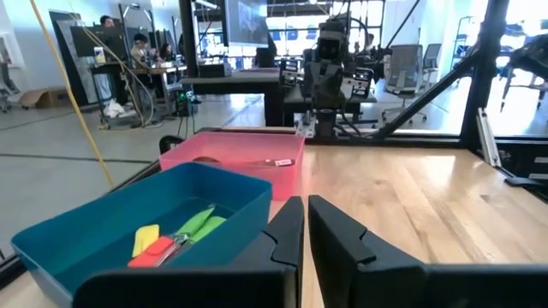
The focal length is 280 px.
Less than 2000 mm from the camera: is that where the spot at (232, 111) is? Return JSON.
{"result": false}
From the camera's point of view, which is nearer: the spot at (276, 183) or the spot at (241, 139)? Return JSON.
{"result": "spot at (276, 183)"}
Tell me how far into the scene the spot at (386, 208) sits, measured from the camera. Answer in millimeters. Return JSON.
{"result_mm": 451}
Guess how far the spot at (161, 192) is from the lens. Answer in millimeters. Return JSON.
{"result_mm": 440}
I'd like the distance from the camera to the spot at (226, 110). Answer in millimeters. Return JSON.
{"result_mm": 4277}
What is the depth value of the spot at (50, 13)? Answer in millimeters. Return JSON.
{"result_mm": 4304}
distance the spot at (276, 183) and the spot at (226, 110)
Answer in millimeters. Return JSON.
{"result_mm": 3945}
